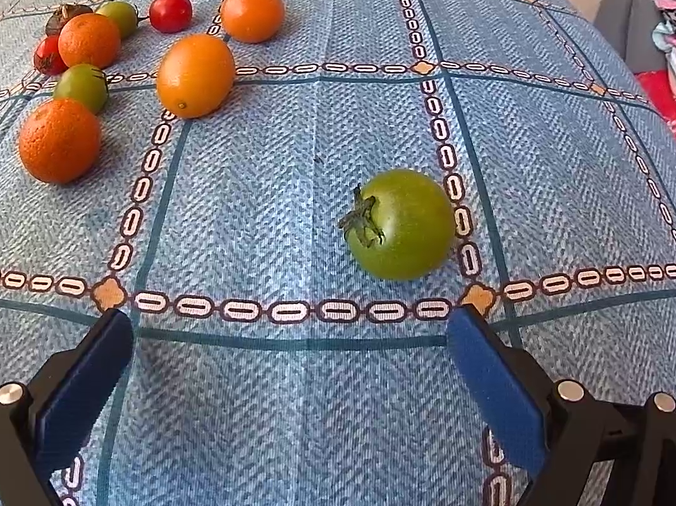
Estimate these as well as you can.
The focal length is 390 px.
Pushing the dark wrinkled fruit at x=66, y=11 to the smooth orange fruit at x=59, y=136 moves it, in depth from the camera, closer
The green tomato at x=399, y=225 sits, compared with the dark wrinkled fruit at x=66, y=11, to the right in the photo.
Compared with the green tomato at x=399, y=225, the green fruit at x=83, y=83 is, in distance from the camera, farther.
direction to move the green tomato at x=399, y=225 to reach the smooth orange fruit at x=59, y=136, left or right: left
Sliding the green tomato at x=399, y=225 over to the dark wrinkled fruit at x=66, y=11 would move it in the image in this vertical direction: up.
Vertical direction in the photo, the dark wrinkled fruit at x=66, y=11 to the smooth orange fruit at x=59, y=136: down.
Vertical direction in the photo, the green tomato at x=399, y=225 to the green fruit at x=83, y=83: up.
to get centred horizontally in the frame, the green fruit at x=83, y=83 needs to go right.
